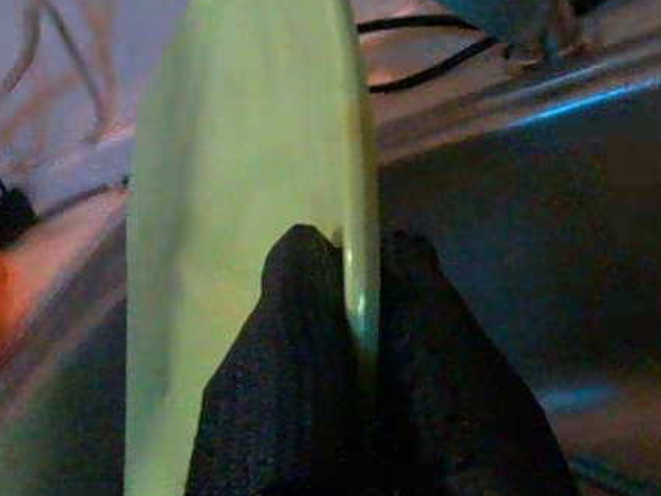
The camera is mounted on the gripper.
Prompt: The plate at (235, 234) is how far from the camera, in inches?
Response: 6.7 in.

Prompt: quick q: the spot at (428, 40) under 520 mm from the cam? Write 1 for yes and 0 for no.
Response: 1

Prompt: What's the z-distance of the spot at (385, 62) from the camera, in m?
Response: 0.340 m.

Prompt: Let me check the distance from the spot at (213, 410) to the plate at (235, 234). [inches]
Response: 4.2 in.

